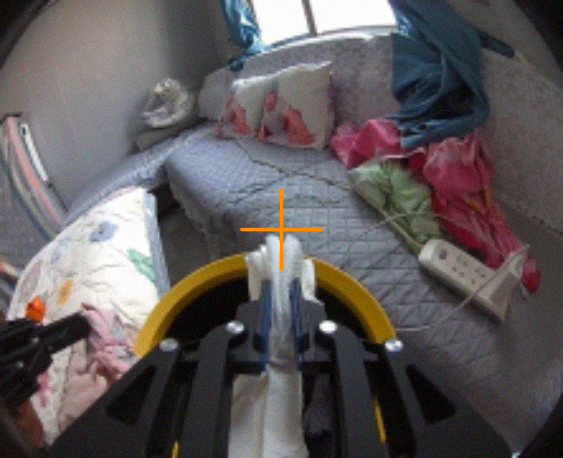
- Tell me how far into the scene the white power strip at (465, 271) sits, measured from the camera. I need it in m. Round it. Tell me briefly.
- The white power strip at (465, 271) sits about 0.25 m away.
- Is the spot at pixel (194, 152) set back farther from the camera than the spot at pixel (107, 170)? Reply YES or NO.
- NO
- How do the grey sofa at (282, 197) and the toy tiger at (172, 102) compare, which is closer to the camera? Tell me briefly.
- The grey sofa is nearer the lens.
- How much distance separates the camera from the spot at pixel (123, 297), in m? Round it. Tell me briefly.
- Estimated at 0.24 m.
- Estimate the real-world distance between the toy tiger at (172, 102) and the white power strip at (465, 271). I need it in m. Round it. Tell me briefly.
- That's roughly 2.32 m.
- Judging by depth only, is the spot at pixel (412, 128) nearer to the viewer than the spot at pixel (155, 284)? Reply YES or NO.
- NO
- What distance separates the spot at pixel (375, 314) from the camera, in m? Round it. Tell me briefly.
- The camera is 0.17 m from the spot at pixel (375, 314).
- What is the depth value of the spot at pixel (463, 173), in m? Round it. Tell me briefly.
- The camera is 0.31 m from the spot at pixel (463, 173).
